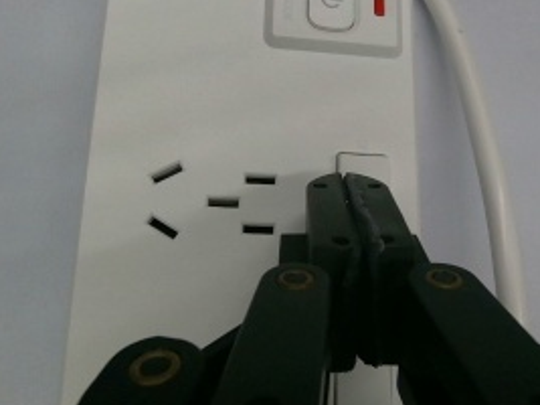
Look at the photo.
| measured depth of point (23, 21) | 14.7 centimeters |
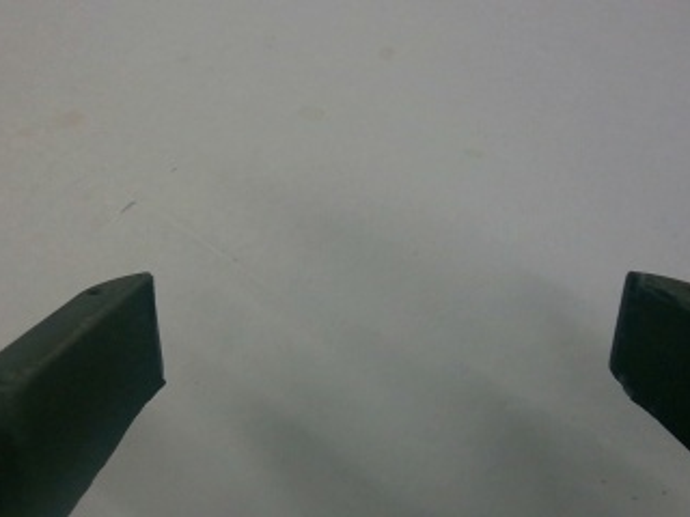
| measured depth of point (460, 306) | 13.1 centimeters |
